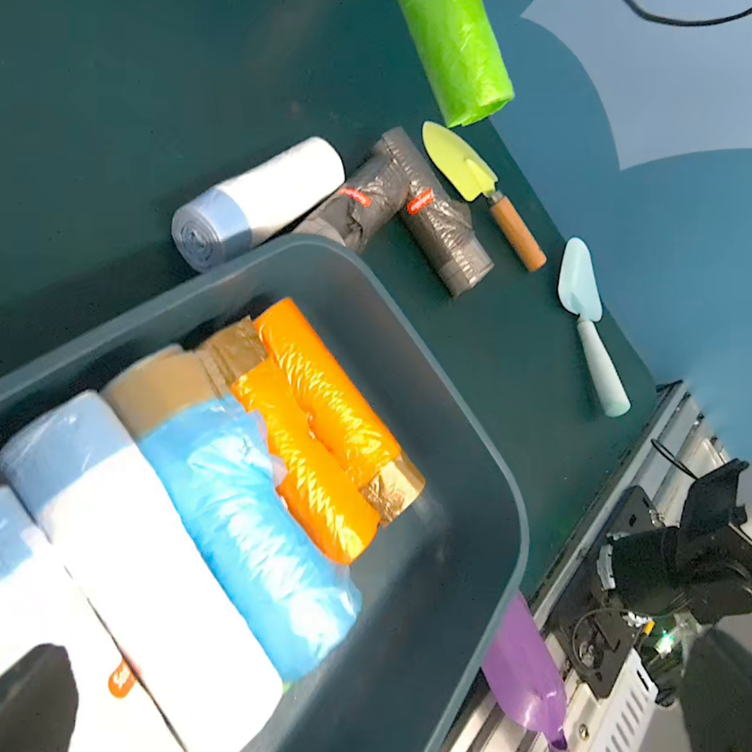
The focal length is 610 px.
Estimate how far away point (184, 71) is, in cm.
46.7
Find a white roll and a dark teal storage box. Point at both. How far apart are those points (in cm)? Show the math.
White roll: pixel (82, 478), depth ≈ 23.9 cm
Dark teal storage box: pixel (352, 737), depth ≈ 32.0 cm
Difference in the image plane ≈ 18.2 cm
Depth difference = 32.0 - 23.9 = 8.1 cm
Distance = √(difference in the image plane² + depth difference²) = √(18.2² + 8.1²) = 19.9 cm
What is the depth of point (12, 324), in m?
0.325
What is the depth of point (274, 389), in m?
0.352
